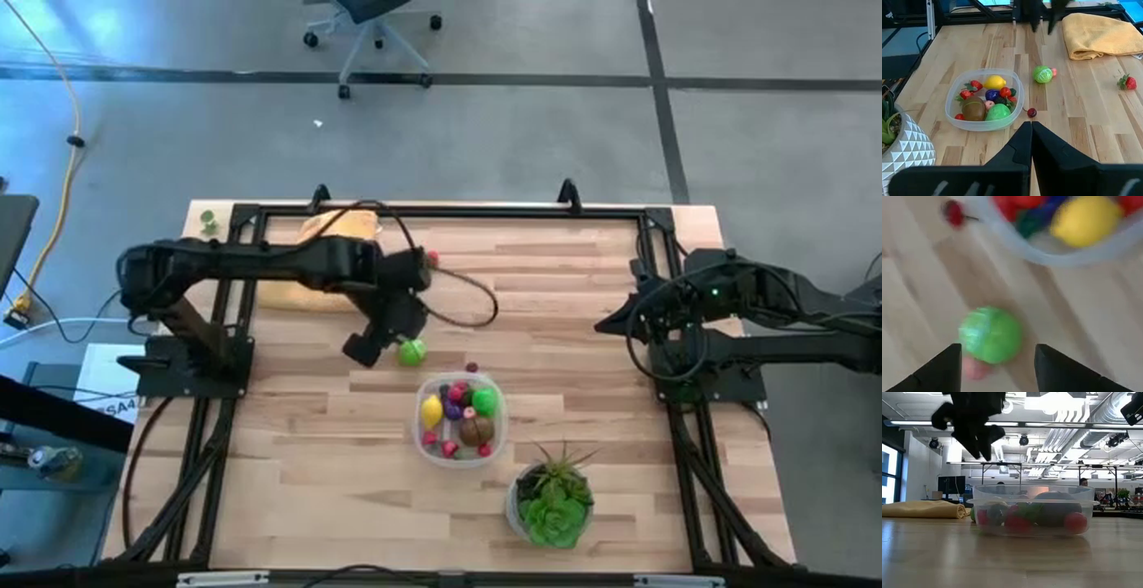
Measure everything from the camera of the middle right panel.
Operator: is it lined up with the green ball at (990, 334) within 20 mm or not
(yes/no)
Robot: No
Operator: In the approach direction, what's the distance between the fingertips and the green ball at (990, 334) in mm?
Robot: Something like 91 mm.
